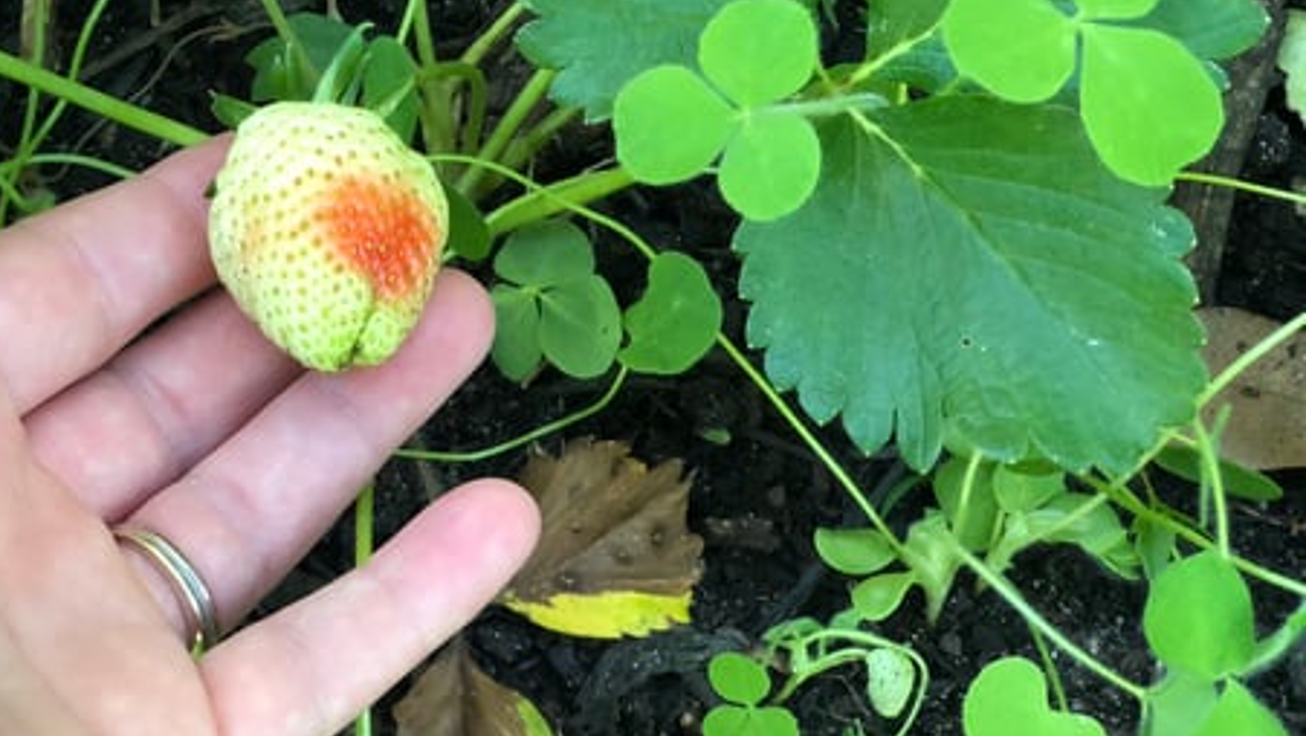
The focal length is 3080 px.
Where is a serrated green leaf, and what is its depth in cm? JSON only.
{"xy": [980, 291], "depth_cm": 41.6}
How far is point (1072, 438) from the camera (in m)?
0.411
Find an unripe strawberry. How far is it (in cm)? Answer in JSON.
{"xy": [328, 230], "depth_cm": 41.3}
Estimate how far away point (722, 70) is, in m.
0.394
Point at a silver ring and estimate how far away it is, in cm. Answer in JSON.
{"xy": [178, 580], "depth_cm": 44.0}
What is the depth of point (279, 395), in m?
0.459
